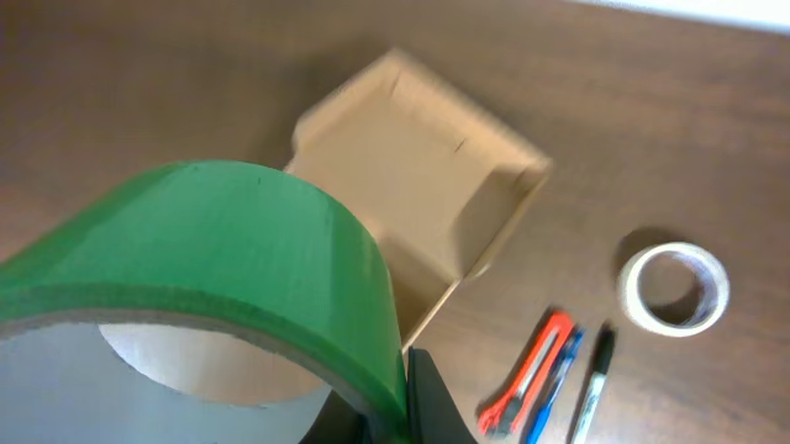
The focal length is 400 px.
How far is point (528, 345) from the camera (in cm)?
43.0
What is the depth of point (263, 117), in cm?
50.0
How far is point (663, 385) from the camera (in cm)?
41.1
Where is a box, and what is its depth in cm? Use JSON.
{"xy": [421, 162], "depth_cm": 47.0}
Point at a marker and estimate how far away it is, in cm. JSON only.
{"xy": [605, 347], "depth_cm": 41.6}
